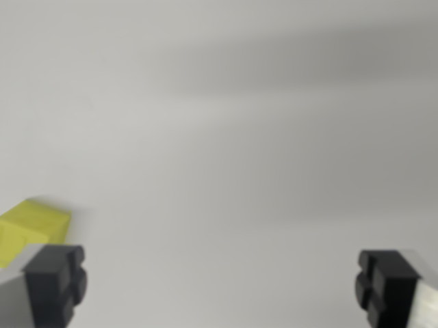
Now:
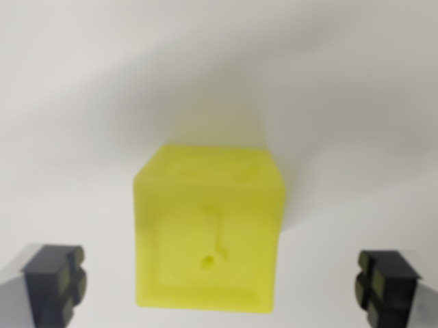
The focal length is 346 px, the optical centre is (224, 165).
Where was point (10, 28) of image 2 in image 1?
out of view
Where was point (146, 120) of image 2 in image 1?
[21, 189]
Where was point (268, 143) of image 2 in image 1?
[72, 214]
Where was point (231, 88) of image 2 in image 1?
[61, 187]
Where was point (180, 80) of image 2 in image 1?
[39, 178]
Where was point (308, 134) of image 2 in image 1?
[89, 215]
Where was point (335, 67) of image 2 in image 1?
[105, 192]
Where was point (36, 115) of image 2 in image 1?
out of view
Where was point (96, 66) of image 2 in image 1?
[5, 163]
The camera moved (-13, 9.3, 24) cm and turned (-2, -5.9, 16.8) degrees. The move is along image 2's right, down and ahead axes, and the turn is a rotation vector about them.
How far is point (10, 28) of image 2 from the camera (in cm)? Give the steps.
In image 1: out of view, so can't triangulate
Estimated depth: about 15.7 cm
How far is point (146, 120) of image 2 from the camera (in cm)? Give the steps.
In image 1: (21, 189)
Lens distortion: small
Without the rotation = (21, 189) rotated by (2, 5.9, -16.8) degrees = (79, 226)
Shift in y = 226 - 120 = 106 px
Pixels from centre = 226 - 165 = 61 px
Depth = (focal length * move down - pixels from centre * move ahead) / shift = (346 * 9.3 - 61 * 24) / 106 = (3217.8 - 1464) / 106 = 1753.8 / 106 = 16.5 cm
